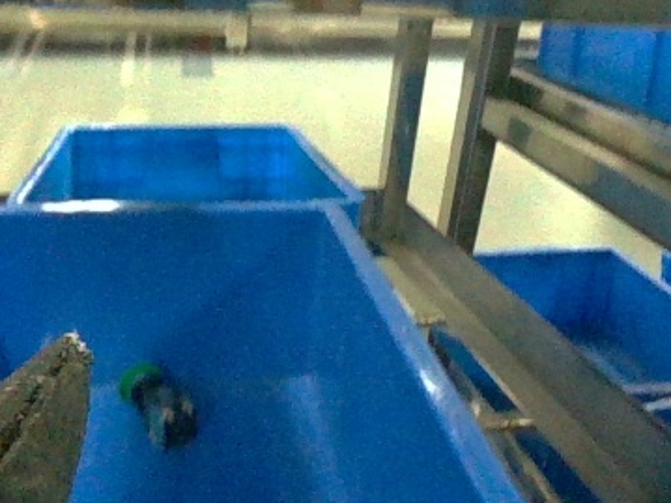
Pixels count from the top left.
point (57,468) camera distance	3.6 inches
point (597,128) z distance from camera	33.8 inches
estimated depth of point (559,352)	28.1 inches
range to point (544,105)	37.9 inches
